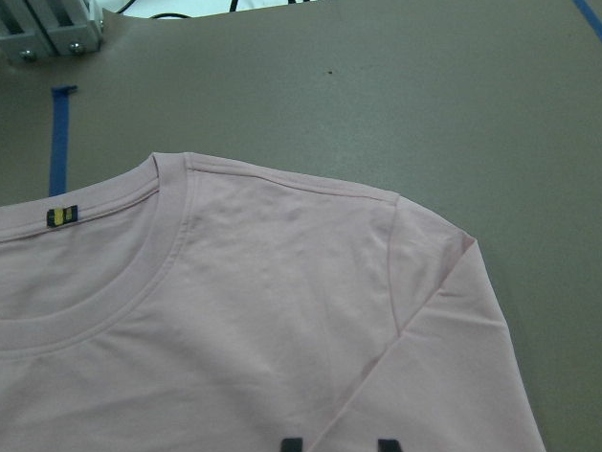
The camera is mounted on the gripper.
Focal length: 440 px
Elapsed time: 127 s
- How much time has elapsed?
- 127 s
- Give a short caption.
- Pale pink shirt on a table
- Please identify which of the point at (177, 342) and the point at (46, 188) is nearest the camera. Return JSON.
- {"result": "point at (177, 342)"}
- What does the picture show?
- A pale pink shirt lies on a greenish-grey surface with strips of blue tape, and two dark gripper tips show at the bottom edge.
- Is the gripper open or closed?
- Open
